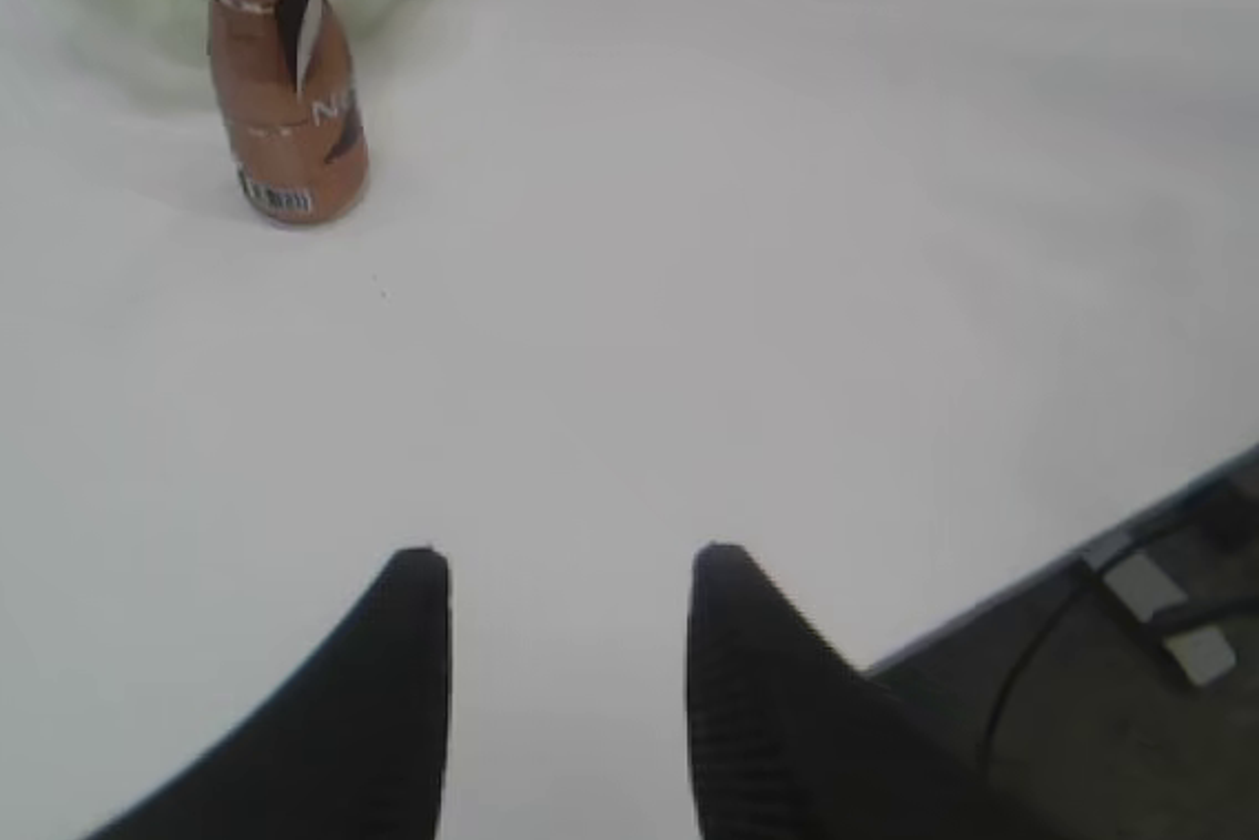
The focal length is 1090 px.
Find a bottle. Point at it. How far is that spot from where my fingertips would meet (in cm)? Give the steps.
Where the fingertips would meet: pixel (573, 625), depth: about 12.0 cm
Bottle: pixel (280, 63), depth: about 42.9 cm
Ahead = object depth - fingertip depth = 42.9 - 12.0 = 30.9 cm
Right of the fingertips: about -10.9 cm
Down from the fingertips: about -14.0 cm
Straight-line distance = sqrt(ahead^2 + right^2 + down^2) = sqrt(30.9^2 + (-10.9)^2 + (-14.0)^2) = 35.6 cm
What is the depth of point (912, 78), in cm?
56.6
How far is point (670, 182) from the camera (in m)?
0.52
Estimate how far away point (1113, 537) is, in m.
0.40
